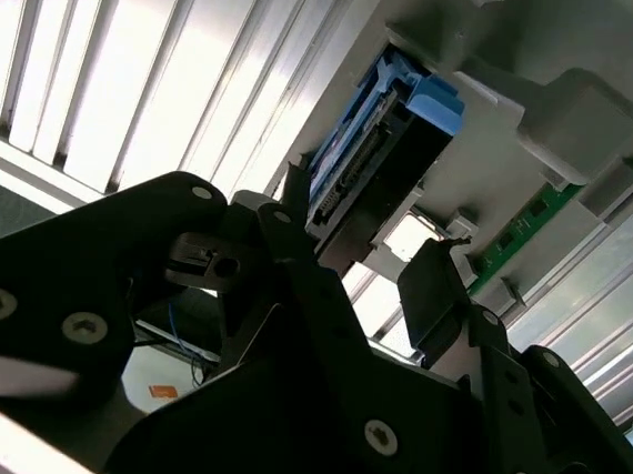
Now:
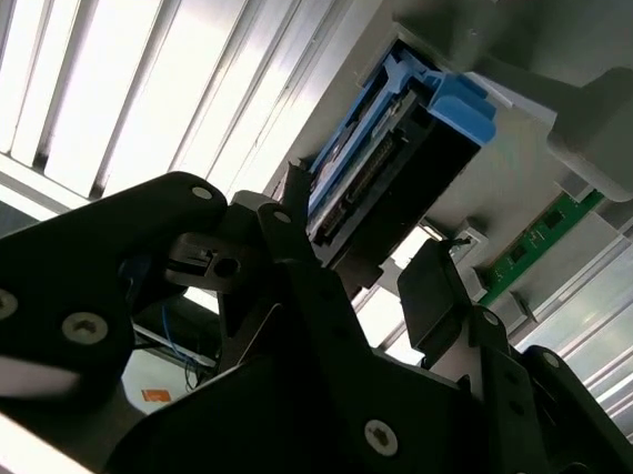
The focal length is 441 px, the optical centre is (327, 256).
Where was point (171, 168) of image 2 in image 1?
[181, 165]
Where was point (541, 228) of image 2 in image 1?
[527, 216]
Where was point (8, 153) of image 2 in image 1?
[30, 152]
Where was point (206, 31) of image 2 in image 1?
[211, 41]
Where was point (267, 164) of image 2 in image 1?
[269, 162]
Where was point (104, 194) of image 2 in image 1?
[116, 191]
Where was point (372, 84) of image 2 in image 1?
[367, 84]
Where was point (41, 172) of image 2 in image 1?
[61, 170]
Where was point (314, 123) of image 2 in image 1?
[314, 121]
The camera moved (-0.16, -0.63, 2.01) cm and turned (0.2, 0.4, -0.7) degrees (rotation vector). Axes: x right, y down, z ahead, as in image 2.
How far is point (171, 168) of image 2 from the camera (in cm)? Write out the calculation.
In image 1: (181, 165)
Lens distortion: small
Corrected for the turn = (181, 165) rotated by (-0.2, -0.4, 0.7) degrees = (179, 165)
Disparity in x = 179 − 171 = 8 px, too small to triangulate
Depth ≈ 28.5 cm
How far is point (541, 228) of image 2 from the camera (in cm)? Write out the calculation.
In image 1: (527, 216)
Lens distortion: small
Corrected for the turn = (527, 216) rotated by (-0.2, -0.4, 0.7) degrees = (524, 220)
Disparity in x = 524 − 541 = -17 px
Pixels from centre = 524 − 327 = 197 px
Depth = (focal length × move right − pixels from centre × move ahead) / disparity = (441 × (-0.16) − 197 × 2.01) / (-17) = (-70.56 − 395.97) / (-17) = -466.53 / (-17) = 27.4 cm
